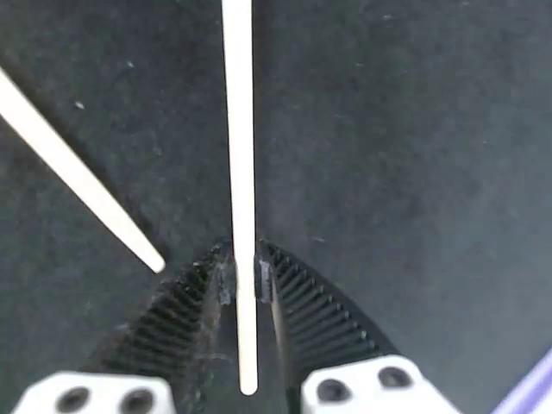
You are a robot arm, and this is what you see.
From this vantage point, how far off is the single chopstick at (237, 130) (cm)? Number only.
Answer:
12.4
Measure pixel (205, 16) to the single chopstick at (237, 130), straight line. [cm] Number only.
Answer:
3.3
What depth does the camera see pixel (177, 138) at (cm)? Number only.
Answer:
12.0
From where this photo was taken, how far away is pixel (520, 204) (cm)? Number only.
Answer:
19.0
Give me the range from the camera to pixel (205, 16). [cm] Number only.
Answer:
10.9
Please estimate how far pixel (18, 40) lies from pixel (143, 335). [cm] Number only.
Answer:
7.8
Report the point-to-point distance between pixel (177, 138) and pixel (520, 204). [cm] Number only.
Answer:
16.6
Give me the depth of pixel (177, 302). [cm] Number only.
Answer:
10.2
